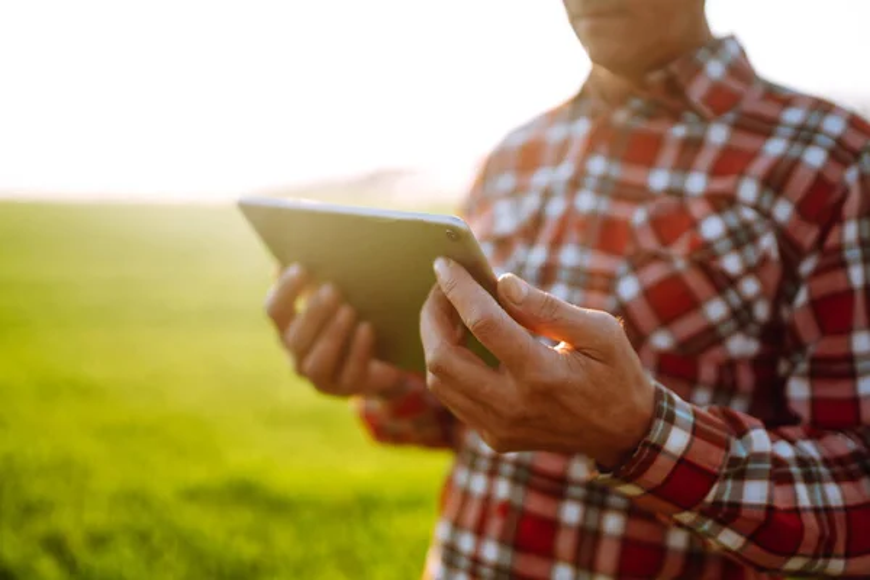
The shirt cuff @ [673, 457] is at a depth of 84.6 cm.
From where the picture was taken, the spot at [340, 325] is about 104.9 cm away.
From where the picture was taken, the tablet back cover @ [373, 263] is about 96.0 cm away.
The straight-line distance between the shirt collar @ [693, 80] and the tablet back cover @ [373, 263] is 32.5 cm.
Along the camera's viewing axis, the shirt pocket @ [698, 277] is 98.5 cm out.
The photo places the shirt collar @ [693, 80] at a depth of 102.4 cm.
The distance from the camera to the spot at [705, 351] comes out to 96.8 cm.
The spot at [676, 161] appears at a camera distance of 102.9 cm.
